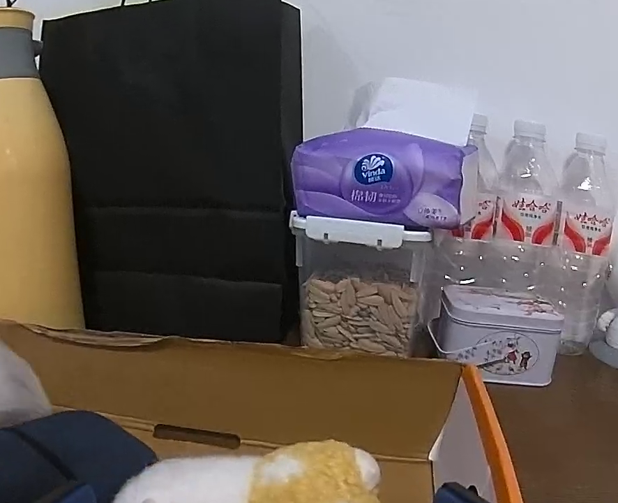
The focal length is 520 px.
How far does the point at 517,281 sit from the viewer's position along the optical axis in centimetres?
48.3

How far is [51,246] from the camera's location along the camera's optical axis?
37.8cm

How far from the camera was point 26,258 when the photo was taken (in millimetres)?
359

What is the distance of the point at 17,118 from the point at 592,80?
54.0 centimetres

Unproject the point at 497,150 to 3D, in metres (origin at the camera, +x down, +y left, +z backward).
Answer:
(-0.110, -0.193, -0.507)

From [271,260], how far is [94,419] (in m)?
0.225

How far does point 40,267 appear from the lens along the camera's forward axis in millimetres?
369

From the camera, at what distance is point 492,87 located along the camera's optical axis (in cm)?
49.7

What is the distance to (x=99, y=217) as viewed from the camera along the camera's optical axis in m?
0.471

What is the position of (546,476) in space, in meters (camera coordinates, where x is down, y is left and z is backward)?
(0.135, -0.157, -0.287)

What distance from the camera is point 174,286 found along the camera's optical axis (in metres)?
0.466

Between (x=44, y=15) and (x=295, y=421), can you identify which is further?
(x=44, y=15)

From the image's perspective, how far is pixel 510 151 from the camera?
495mm

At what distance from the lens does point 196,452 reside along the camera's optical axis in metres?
0.297

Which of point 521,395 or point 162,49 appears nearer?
point 521,395

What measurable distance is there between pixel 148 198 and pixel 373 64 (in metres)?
0.261

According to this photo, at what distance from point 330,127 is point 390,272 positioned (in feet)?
0.631

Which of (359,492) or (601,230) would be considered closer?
(359,492)

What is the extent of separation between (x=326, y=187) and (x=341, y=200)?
0.054ft

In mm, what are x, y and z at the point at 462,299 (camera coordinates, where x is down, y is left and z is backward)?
(38, -133, -437)

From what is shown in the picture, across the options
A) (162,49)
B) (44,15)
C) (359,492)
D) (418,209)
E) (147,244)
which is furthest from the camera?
(44,15)

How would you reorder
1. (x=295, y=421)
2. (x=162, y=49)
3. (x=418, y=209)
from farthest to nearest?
(x=162, y=49), (x=418, y=209), (x=295, y=421)

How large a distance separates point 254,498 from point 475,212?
33.4 cm
